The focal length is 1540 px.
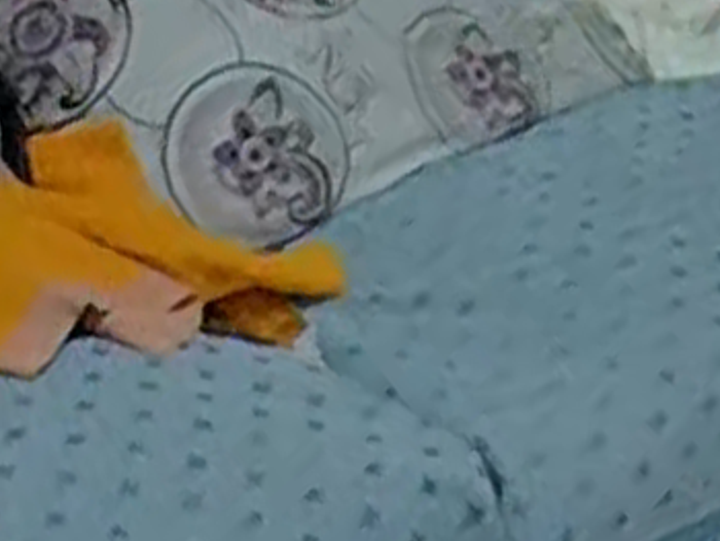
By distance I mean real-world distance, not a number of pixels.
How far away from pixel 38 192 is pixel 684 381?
0.613 metres

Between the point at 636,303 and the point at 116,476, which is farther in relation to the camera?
the point at 636,303

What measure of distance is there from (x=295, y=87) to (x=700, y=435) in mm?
530

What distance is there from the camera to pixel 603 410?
1.293 meters

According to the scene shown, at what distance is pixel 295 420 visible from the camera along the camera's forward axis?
4.106ft

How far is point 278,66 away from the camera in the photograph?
1538 mm

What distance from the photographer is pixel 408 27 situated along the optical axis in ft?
5.372

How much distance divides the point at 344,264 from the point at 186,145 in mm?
193

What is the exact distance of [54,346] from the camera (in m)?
1.262

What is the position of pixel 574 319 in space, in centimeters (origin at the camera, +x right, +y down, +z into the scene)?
(18.9, 4.3, 136.3)

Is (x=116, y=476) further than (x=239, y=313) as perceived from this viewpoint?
No

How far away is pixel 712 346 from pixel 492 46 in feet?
1.670

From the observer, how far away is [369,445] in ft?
3.982

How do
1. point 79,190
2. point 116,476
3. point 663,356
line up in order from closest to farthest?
point 116,476
point 663,356
point 79,190

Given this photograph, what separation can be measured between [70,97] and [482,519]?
58.2cm

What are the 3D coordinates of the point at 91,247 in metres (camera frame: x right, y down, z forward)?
(-0.243, -0.020, 1.387)

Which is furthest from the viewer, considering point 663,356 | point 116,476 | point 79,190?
point 79,190

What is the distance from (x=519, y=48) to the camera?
1.704m

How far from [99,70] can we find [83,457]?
1.530 ft

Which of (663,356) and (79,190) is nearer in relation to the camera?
(663,356)

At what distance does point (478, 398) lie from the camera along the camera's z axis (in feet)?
4.274

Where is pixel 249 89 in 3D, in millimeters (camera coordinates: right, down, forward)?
(-109, -179, 1512)

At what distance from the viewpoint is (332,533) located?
115.7 centimetres
